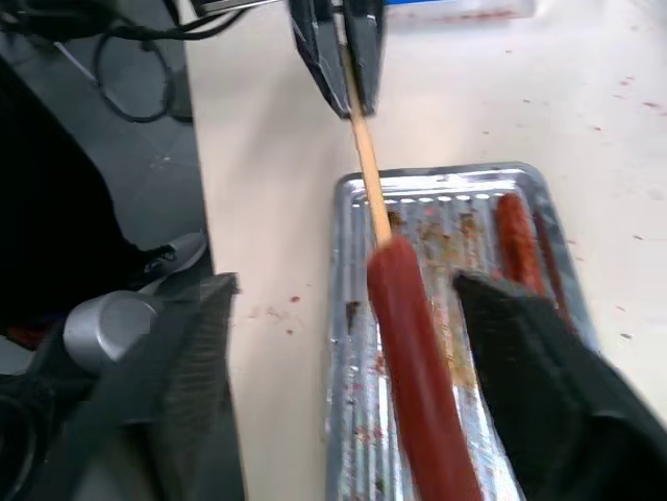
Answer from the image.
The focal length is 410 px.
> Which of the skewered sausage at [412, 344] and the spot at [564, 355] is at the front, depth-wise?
It looks like the spot at [564, 355] is nearer.
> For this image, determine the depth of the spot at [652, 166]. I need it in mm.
265 millimetres, roughly.
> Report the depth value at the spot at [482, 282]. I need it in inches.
3.5 inches from the camera.
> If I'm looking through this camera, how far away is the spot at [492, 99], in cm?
It's roughly 32.2 centimetres from the lens.
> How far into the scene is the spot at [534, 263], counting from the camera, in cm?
That's 22.9 centimetres.
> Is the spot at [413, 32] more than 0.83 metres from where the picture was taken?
no
